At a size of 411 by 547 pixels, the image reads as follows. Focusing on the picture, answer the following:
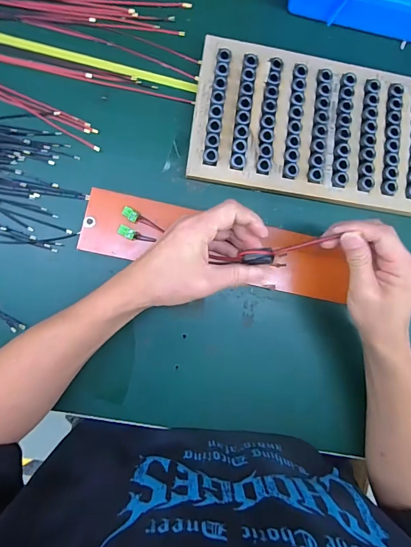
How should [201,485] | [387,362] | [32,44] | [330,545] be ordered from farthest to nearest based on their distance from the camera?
[32,44], [387,362], [201,485], [330,545]

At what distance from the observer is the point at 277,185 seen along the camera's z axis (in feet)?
1.386

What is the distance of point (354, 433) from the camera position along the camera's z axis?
437 mm

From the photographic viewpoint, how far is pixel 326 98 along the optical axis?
0.415 m

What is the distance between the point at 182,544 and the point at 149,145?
0.369 metres

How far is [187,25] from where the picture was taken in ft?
1.388

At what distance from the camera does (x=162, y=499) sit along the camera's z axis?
298 mm

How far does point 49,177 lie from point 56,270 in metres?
0.106

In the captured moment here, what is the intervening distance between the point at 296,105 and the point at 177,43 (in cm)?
16.7

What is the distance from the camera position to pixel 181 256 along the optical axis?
341 mm

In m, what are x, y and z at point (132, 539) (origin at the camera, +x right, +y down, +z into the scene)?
(-0.047, 0.171, 0.262)

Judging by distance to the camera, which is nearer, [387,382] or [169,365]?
[387,382]

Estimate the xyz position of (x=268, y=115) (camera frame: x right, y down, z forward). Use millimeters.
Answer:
(75, -187, 410)

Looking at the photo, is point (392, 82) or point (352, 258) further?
point (392, 82)

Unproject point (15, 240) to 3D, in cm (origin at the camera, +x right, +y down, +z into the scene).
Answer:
(-20.8, -3.9, 40.5)

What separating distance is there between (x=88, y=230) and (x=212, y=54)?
25.1 cm

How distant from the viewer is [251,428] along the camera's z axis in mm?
436

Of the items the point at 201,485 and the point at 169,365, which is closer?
the point at 201,485

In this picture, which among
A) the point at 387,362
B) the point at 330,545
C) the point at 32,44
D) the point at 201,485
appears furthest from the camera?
the point at 32,44

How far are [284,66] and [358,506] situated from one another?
0.450 meters

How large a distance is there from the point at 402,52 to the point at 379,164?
0.604 ft

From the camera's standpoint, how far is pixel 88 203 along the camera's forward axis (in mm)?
408

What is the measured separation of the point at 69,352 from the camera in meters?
0.354
